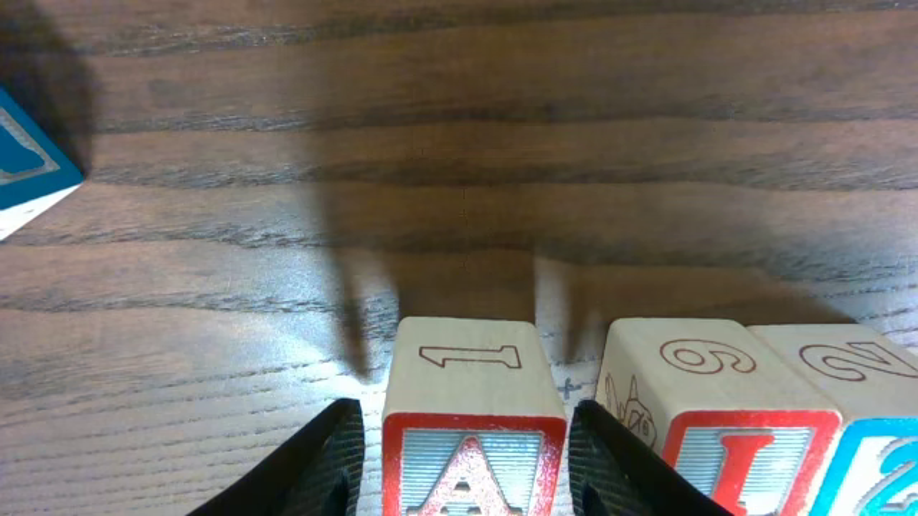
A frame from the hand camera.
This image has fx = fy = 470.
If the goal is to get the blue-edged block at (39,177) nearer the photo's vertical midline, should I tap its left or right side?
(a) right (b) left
(b) left

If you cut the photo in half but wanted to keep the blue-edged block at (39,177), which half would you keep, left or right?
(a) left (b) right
(a) left

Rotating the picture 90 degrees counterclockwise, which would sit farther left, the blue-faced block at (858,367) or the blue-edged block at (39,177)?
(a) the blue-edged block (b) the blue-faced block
(a) the blue-edged block

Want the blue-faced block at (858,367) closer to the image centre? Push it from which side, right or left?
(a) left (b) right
(b) right

